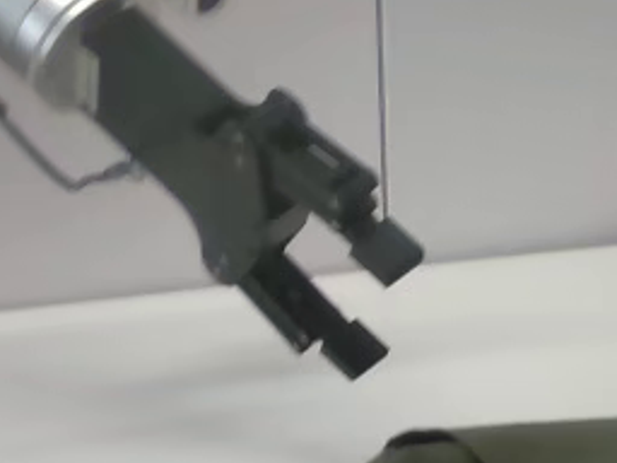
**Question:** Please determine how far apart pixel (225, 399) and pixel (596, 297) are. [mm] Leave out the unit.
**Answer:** 249

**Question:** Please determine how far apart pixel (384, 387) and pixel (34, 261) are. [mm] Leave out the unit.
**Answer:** 249

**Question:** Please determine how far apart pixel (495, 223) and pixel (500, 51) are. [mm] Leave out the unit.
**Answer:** 108

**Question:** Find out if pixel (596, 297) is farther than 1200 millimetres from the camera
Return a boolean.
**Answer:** false

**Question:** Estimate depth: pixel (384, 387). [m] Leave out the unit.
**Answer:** 0.689

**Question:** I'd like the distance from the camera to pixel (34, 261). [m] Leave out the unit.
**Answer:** 0.842

